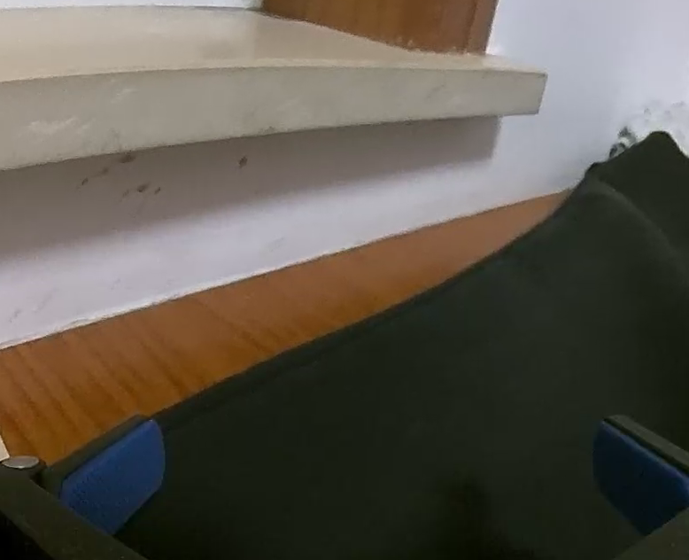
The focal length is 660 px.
Point <627, 129> or point <244, 301>: which one is farther away from the camera? -> Point <627, 129>
For this image, determine the depth of point <50, 537>. -> Approximately 77 millimetres
How far off is point <168, 304> from whoever took this picture? -> Approximately 281 millimetres
Find the depth of point <42, 379>. -> Approximately 220 millimetres
Which object lies further away from the lens, point <412, 172> or point <143, 397>? -> Point <412, 172>
What's the spatial distance between point <50, 537> and point <42, 379>? -> Approximately 159 millimetres
Estimate the distance that separates point <168, 304> and point <143, 397>. -> Approximately 62 millimetres
